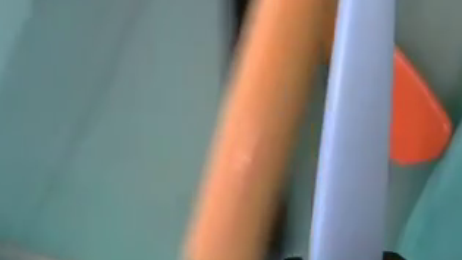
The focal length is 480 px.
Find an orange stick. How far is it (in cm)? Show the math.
Position in the image: (258, 115)
Edges: (225, 91), (304, 108)
Apparent size = √((304 - 225)² + (108 - 91)²) = 81 px
Physical size ≈ 1.9 cm
Distance from the camera = focal length · physical size / apparent size = 480 · 1.9 / 81 = 11.3 cm
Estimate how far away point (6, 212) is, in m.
0.145
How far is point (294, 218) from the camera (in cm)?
13.2
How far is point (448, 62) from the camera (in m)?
0.105
